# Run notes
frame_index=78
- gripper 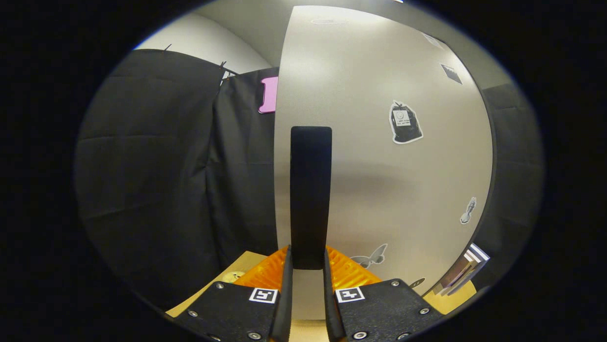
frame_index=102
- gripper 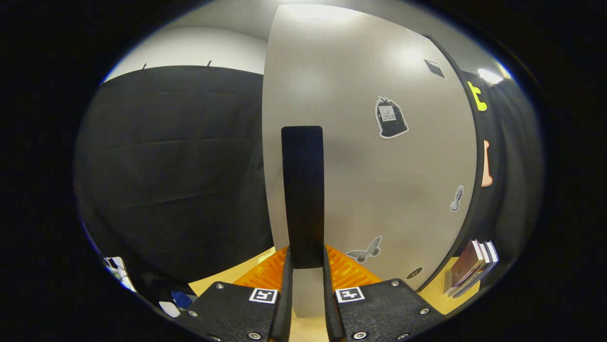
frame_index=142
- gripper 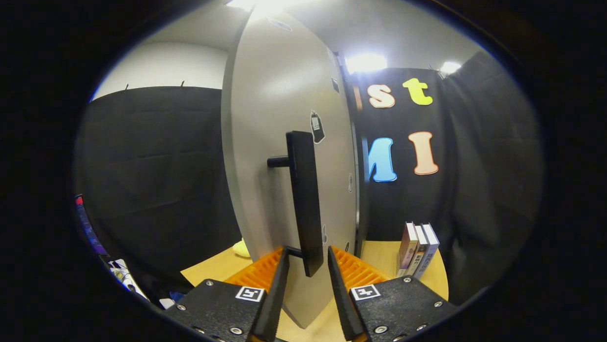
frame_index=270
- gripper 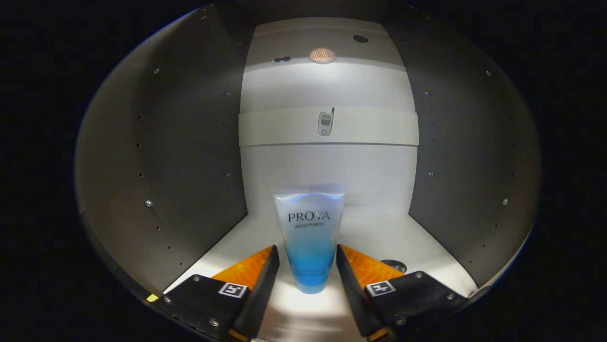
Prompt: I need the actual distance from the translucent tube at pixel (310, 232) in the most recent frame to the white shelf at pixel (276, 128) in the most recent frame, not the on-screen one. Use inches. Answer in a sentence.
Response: The segment joining the translucent tube at pixel (310, 232) in the most recent frame and the white shelf at pixel (276, 128) in the most recent frame has a length of 9.5 inches.

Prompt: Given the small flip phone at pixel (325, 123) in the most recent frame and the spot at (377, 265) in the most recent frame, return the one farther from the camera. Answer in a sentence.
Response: When the small flip phone at pixel (325, 123) in the most recent frame and the spot at (377, 265) in the most recent frame are compared by camera distance, the farther is the small flip phone at pixel (325, 123) in the most recent frame.

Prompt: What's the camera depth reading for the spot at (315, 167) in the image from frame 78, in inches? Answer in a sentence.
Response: As far as I can tell, the spot at (315, 167) in the image from frame 78 is 4.7 inches from the camera.

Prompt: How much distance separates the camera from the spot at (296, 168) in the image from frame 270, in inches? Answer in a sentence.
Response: The spot at (296, 168) in the image from frame 270 lies at roughly 11.6 inches from the camera.

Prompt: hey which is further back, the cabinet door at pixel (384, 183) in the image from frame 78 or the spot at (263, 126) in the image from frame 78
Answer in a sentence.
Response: From the camera's viewpoint, the farther of the cabinet door at pixel (384, 183) in the image from frame 78 and the spot at (263, 126) in the image from frame 78 is the spot at (263, 126) in the image from frame 78.

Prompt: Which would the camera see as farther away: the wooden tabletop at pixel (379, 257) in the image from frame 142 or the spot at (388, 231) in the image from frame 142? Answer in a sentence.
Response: Of the wooden tabletop at pixel (379, 257) in the image from frame 142 and the spot at (388, 231) in the image from frame 142, the one farther from the camera is the spot at (388, 231) in the image from frame 142.

